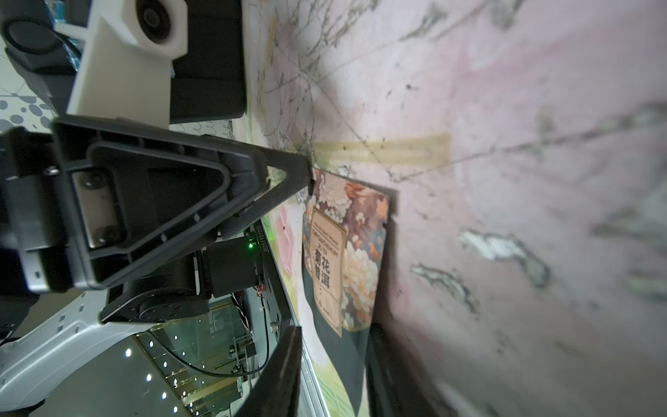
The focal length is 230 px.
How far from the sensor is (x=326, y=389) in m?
0.172

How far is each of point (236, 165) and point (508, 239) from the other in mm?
87

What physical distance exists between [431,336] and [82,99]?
6.52 inches

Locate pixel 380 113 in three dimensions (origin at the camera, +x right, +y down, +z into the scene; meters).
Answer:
(0.017, -0.028, 0.076)

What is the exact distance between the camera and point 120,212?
98 mm

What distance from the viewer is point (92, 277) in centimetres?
9.2

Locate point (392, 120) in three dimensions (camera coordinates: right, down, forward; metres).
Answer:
(0.019, -0.024, 0.072)

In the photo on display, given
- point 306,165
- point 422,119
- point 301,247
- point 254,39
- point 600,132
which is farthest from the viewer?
point 254,39

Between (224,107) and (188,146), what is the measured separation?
20.5 cm

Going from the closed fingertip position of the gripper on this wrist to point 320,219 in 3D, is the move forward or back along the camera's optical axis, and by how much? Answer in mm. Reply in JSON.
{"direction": "forward", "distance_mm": 25}

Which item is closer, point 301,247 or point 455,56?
point 455,56

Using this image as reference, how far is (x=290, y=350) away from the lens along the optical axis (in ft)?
0.254

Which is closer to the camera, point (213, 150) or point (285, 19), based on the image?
point (213, 150)

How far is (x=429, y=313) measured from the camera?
0.071 m

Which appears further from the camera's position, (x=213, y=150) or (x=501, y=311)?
(x=213, y=150)

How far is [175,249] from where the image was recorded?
9.5 centimetres

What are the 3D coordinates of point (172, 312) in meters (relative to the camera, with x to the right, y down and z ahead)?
(-0.164, 0.105, 0.243)

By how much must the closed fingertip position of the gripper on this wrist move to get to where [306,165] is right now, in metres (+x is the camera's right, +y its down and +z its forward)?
(-0.014, -0.071, 0.037)

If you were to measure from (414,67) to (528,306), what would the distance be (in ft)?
0.190

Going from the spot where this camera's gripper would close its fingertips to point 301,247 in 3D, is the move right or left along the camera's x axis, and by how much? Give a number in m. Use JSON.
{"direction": "left", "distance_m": 0.022}

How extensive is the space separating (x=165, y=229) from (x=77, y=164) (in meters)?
0.038

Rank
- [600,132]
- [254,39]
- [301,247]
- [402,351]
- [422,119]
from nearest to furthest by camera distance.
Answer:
[600,132]
[422,119]
[402,351]
[301,247]
[254,39]

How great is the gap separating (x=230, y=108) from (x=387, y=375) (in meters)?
0.286

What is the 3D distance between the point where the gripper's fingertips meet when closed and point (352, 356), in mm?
17

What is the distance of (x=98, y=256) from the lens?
0.300ft

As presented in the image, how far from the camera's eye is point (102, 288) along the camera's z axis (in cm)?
9.4

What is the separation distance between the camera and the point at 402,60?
2.57 inches
